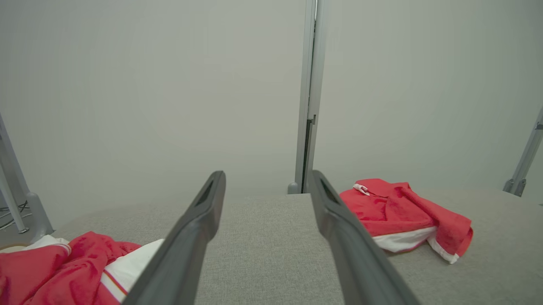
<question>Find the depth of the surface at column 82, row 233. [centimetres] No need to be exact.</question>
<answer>34 cm</answer>
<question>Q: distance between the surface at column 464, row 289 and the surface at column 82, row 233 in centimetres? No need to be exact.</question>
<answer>57 cm</answer>
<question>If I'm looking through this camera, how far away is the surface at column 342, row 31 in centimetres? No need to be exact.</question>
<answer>63 cm</answer>
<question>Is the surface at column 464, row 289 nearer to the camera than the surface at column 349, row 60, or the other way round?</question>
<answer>the surface at column 464, row 289</answer>
